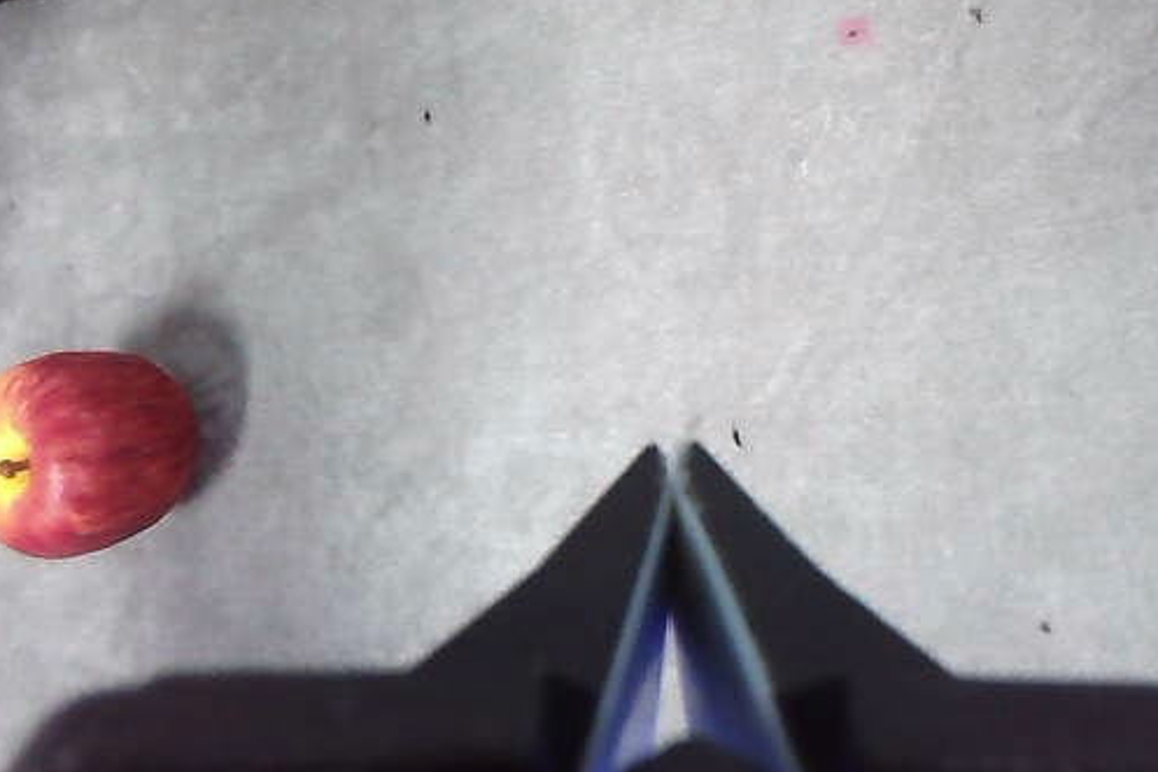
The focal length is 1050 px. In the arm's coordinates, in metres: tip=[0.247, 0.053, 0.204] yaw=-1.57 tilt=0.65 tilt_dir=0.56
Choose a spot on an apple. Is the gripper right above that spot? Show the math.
Apple: at (78, 439)
Spot straight below the gripper: (914, 458)
Offset right in the image: about -0.271 m
Offset up in the image: about 0.001 m
Image right, in the arm's axes = (cos(yaw), sin(yaw)) = (cos(-1.57), sin(-1.57)) = (0.001, -1.000)
Image up, in the arm's axes = (-sin(yaw), cos(yaw)) = (1.000, 0.001)
Move = offset right * image right + offset up * image up = -0.271 * (0.001, -1.000) + 0.001 * (1.000, 0.001) = (0.001, 0.271) m
Goal = tip + move = (0.247, 0.053) + (0.001, 0.271) = (0.248, 0.324) m
Distance to move = sqrt(0.001^2 + 0.271^2) = 0.271 m
Lined up (within 0.02 m)? 0.271 >= 0.02, so no
